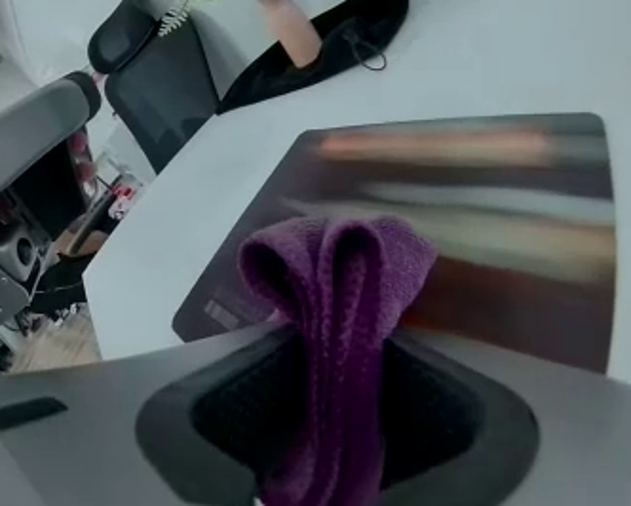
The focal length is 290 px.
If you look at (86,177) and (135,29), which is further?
(135,29)

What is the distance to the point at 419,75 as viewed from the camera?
215 millimetres

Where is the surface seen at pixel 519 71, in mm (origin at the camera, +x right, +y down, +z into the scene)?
(151, -126, 150)

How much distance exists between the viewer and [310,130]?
25.7cm

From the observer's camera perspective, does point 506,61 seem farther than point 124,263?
No

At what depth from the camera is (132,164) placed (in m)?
1.29

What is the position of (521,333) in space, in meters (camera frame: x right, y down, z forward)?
(0.076, 0.034, 0.095)

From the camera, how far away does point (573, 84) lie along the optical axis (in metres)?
0.12

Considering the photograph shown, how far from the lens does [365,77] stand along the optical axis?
26.5 cm

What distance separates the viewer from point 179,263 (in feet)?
0.86

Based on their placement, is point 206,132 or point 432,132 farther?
point 206,132

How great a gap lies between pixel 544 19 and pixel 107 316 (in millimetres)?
540

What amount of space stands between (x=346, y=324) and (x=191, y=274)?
0.19 meters

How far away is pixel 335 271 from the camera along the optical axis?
0.314ft

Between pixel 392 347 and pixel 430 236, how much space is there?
0.07 metres

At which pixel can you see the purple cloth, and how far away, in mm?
(337, 330), 92 mm

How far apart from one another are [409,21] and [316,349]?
0.41 metres

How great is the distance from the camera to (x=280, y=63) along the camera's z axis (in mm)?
436
